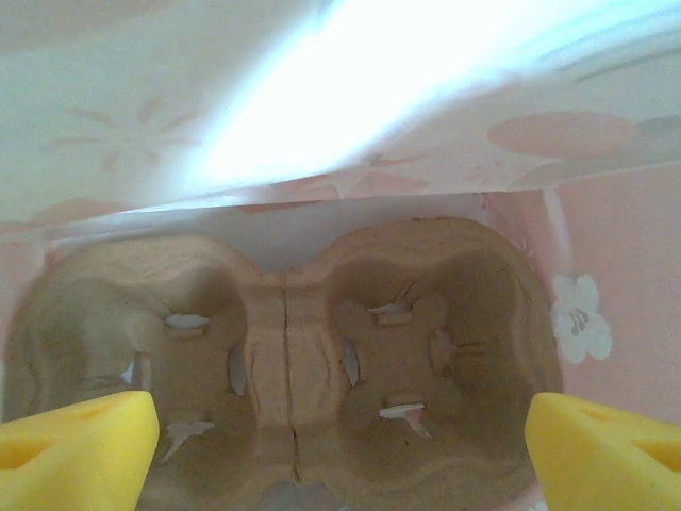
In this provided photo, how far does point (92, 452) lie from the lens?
7.1 cm

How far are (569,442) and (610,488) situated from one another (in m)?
0.011

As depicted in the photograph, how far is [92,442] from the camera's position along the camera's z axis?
0.233ft

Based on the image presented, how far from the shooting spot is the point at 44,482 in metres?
0.060

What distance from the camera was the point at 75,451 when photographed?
0.218 feet

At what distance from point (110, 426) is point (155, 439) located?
0.070 feet

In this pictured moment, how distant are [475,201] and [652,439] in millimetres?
153

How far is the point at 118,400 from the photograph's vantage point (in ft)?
0.274

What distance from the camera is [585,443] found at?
2.86 inches

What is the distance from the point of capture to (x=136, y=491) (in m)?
0.086

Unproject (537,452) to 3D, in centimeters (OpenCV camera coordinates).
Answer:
(4.4, 4.2, 8.9)

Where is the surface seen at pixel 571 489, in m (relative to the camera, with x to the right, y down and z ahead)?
(0.044, 0.043, 0.077)

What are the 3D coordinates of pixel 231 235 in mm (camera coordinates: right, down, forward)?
(-50, -10, 203)

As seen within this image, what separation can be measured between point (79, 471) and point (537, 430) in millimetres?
88

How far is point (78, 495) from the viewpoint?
0.221 ft

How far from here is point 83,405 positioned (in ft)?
0.268
